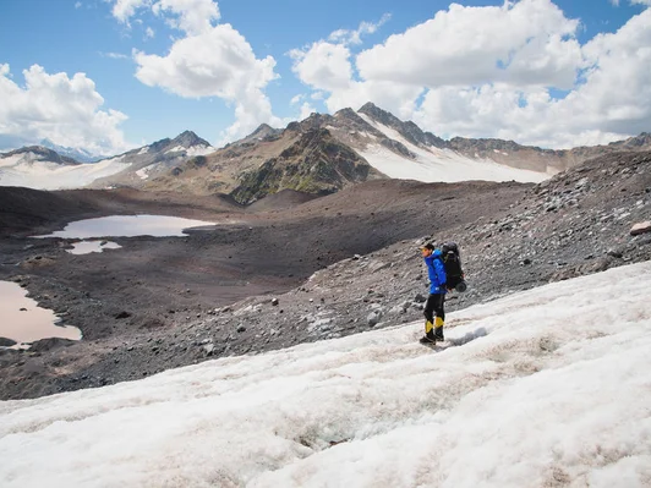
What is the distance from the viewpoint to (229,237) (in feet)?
188

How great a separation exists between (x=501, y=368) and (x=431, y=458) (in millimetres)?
2829

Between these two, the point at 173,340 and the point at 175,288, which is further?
the point at 175,288

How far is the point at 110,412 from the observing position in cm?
940

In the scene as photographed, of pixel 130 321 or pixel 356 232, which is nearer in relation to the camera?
pixel 130 321

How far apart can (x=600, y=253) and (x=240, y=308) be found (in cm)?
1788

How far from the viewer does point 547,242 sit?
1941 centimetres

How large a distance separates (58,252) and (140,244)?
8.88 m

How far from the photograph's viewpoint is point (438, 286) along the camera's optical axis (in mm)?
11289

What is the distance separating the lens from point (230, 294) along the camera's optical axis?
36.6 m

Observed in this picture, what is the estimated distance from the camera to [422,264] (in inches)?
945

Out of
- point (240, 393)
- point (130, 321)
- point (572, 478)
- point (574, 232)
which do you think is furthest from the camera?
point (130, 321)

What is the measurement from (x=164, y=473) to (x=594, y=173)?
87.5 feet

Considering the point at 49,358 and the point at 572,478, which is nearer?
the point at 572,478

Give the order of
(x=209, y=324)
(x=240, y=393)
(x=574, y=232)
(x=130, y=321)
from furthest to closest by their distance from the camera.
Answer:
(x=130, y=321) > (x=209, y=324) > (x=574, y=232) > (x=240, y=393)

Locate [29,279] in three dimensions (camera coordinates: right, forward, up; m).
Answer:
(-24.06, 36.52, -2.89)

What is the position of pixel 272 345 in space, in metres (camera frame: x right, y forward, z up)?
(-2.14, 18.08, -4.08)

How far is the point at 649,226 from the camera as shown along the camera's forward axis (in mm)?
15970

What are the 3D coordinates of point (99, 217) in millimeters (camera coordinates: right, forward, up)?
(-36632, 72860, 4363)

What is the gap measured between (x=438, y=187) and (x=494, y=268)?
47.5m

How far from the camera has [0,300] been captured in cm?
3197

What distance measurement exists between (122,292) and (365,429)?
3317 centimetres

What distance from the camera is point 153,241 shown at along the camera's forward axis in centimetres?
5551
